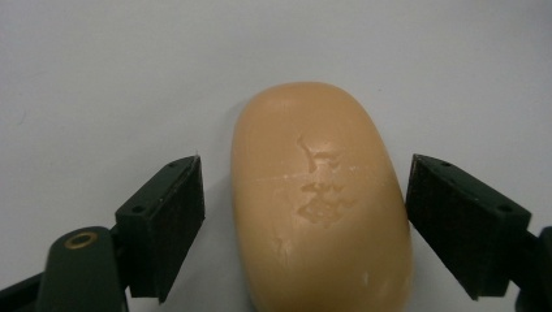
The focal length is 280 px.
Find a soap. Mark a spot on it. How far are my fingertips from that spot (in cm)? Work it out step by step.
Where the fingertips would meet: at (300, 174), depth ~ 11.4 cm
Soap: at (320, 220), depth ~ 8.5 cm
Forward = object depth - fingertip depth = 8.5 - 11.4 = -2.9 cm
Right of the fingertips ~ 0.4 cm
Down from the fingertips ~ 1.2 cm
Distance = sqrt(forward**2 + right**2 + down**2) = sqrt((-2.9)**2 + 0.4**2 + 1.2**2) = 3.2 cm
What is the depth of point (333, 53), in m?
0.145
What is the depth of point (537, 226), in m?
0.104
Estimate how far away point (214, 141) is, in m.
0.123
